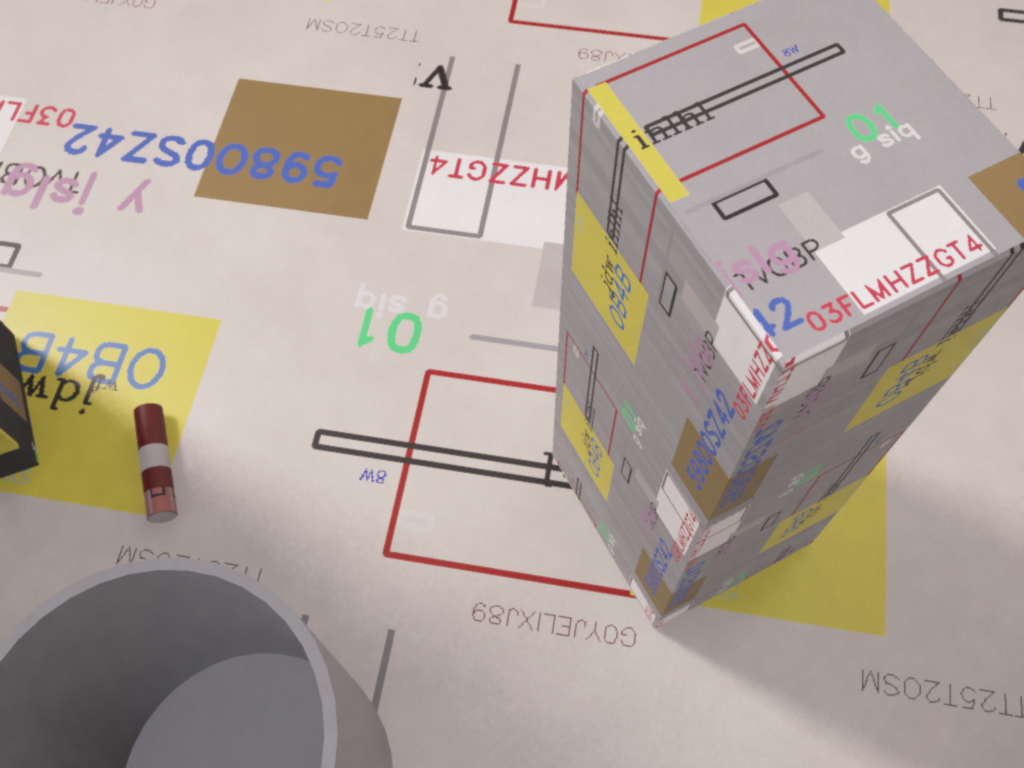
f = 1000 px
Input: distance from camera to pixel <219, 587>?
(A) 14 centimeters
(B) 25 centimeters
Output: B
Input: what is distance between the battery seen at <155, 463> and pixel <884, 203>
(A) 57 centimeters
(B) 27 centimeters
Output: B
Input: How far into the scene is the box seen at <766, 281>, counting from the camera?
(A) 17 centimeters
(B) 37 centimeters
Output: A
